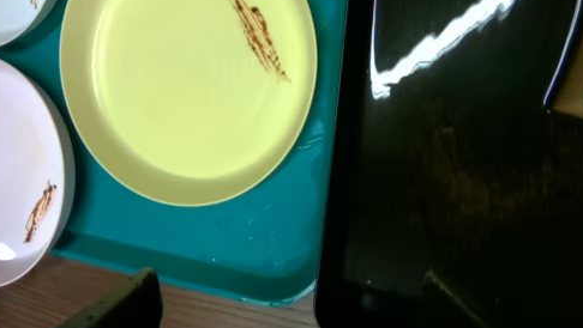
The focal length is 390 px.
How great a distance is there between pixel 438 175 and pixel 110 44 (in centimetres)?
24.2

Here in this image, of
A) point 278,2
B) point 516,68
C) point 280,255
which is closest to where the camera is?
point 516,68

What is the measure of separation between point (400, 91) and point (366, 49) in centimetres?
3.1

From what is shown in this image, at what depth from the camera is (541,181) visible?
213mm

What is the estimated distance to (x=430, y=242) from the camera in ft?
0.774

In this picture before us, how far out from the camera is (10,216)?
1.084ft

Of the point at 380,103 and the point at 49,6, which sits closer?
the point at 380,103

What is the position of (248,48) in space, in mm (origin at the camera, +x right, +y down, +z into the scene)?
(-28, -75, 249)

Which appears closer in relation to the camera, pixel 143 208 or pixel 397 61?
pixel 397 61

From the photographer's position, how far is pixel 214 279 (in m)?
0.279

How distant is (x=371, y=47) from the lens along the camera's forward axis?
0.742 feet

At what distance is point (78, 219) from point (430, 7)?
0.998 ft

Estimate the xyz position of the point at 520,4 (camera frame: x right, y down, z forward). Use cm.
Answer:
(12.1, -8.5, 20.2)

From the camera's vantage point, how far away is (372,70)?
229 mm

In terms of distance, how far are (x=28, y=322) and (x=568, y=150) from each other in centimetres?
44.3

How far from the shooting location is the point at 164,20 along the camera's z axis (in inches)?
10.36

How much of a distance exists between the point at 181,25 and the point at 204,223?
14.0 centimetres

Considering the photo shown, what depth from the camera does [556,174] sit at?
21.1cm

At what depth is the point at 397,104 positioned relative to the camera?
0.228 m

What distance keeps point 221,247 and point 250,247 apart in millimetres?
23

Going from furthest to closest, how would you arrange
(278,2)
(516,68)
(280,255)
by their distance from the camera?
(280,255)
(278,2)
(516,68)

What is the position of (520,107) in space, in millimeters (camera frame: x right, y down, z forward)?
(124, -31, 210)

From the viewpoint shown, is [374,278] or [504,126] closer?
[504,126]
